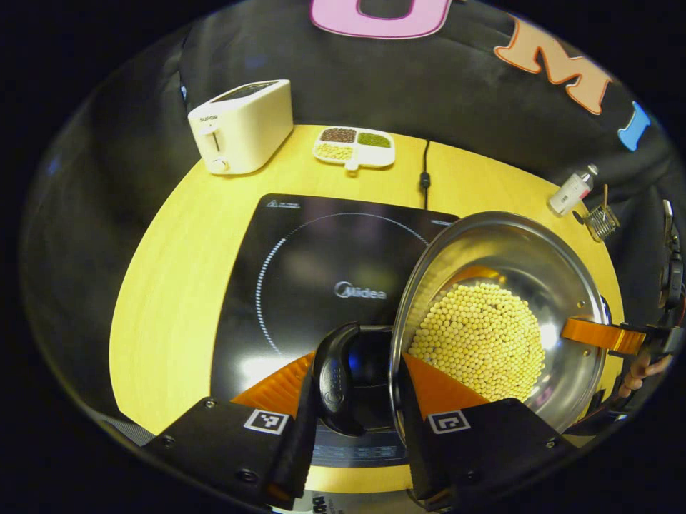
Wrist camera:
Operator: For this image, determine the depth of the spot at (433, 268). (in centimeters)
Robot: Around 15.9 centimeters.
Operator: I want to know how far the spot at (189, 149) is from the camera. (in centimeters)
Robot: I'd say 42.7 centimeters.
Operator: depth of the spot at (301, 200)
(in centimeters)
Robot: Looks like 26.8 centimeters.
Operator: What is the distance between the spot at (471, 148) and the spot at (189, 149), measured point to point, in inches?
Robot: Straight line: 28.6 inches.
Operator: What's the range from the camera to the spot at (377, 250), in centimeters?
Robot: The depth is 23.5 centimeters.
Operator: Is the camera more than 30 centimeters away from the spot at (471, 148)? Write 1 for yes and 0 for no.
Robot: 1
